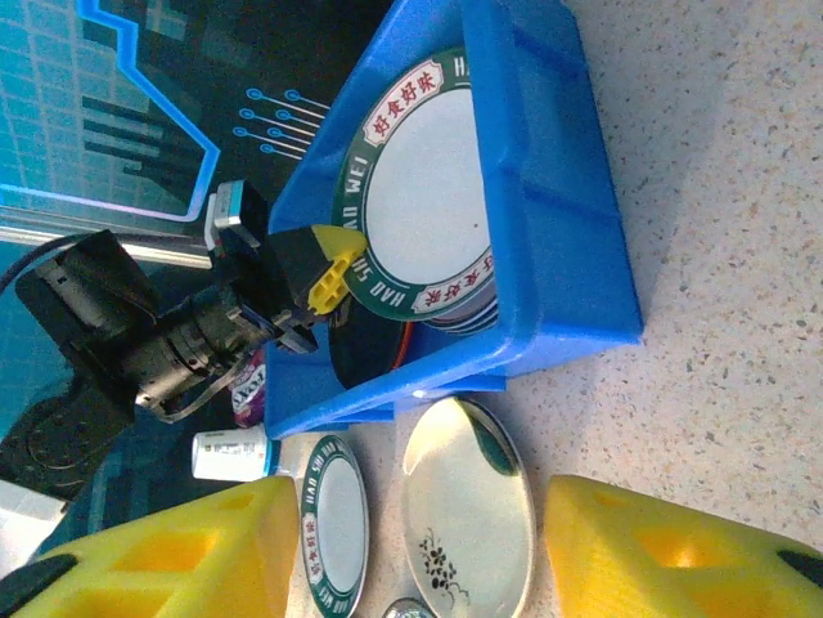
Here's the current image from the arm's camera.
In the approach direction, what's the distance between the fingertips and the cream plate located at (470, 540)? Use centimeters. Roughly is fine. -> 17
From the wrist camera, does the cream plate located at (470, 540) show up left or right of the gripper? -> right
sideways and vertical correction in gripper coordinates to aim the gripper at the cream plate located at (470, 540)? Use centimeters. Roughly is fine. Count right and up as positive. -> 4, -22
